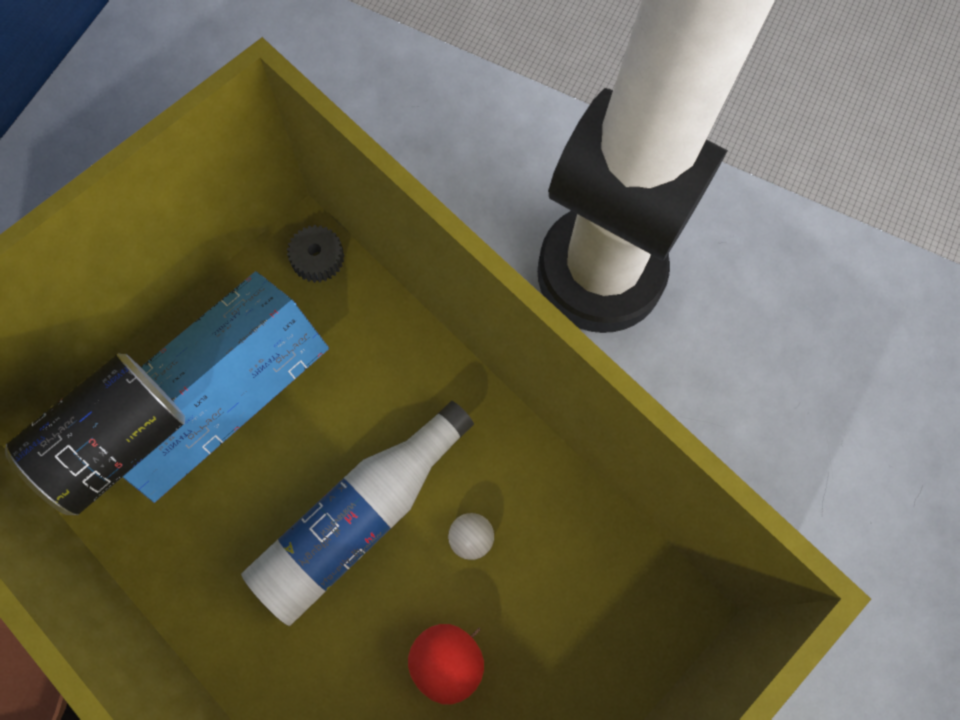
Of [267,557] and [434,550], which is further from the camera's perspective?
[434,550]

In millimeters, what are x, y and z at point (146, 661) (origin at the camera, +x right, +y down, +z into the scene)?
(-255, 230, 658)

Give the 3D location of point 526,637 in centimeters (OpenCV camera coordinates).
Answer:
(4.0, 24.1, 74.8)

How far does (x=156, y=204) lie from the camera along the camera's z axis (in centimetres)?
70.7

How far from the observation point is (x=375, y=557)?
767 millimetres

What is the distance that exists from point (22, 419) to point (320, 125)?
392 millimetres

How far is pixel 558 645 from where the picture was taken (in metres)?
0.75

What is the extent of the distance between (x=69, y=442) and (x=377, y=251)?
0.33 meters

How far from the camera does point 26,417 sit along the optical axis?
0.79 metres

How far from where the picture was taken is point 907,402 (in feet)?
2.70

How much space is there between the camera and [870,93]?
1.98 meters

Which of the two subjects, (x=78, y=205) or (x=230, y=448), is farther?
(x=230, y=448)

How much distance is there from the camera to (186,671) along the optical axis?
72.4cm

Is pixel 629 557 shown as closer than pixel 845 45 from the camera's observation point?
Yes

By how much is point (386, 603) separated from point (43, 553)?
0.28 m

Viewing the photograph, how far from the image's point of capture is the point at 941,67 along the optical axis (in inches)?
78.89

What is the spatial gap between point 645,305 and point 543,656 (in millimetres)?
330
